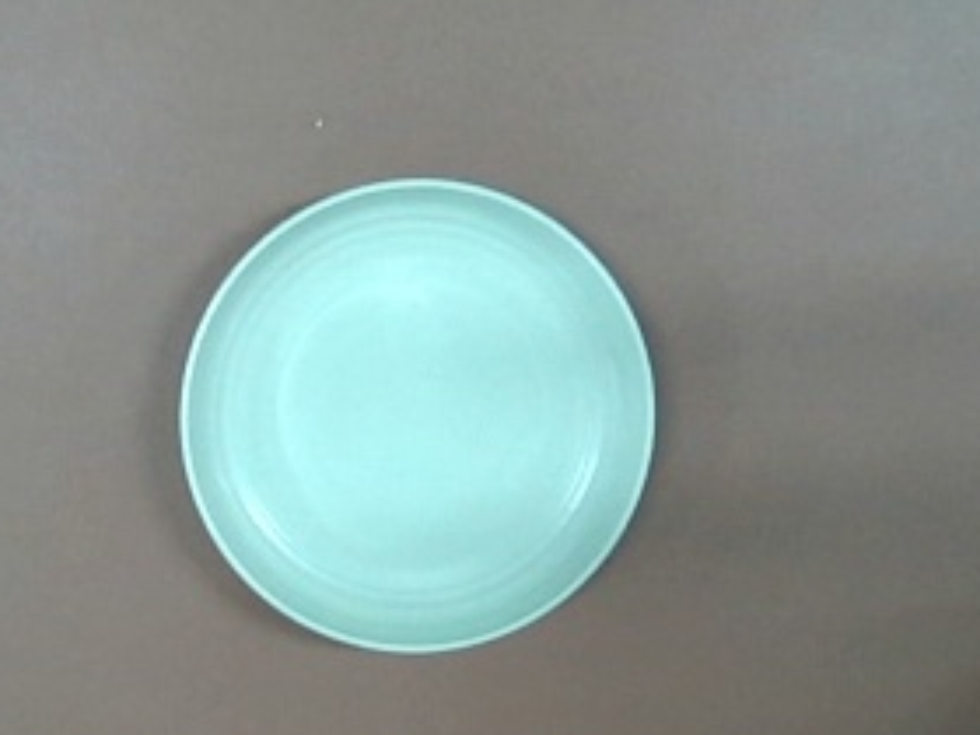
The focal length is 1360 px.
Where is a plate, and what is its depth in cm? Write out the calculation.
Position in the image: (418, 390)
Opposite edges: (251, 583), (585, 249)
Size in the image = √((585 - 251)² + (583 - 249)²) = 472 px
Actual size ≈ 18.6 cm
Distance = focal length · actual size / size in the image = 1360 · 18.6 / 472 = 53.6 cm
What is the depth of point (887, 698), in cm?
57.0
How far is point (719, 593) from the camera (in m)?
0.562
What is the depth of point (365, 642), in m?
0.546
